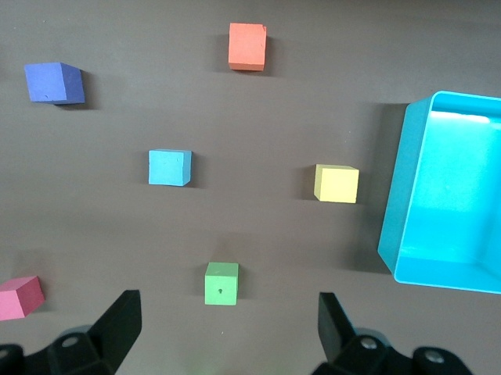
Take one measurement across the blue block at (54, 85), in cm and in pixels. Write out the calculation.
Actual size: about 6.8 cm
Edges: (53, 62), (55, 104)
Apparent size = sqrt((55 - 53)^2 + (104 - 62)^2) = 42 px
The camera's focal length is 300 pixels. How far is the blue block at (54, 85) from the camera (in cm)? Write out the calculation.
Distance from the camera = focal length * actual size / apparent size = 300 * 6.8 / 42 = 48.6 cm
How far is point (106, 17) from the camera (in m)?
0.540
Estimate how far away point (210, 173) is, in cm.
59.0
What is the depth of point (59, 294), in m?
0.645
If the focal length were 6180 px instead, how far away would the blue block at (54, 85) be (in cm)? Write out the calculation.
Distance from the camera = focal length * actual size / apparent size = 6180 * 6.8 / 42 = 1000.6 cm
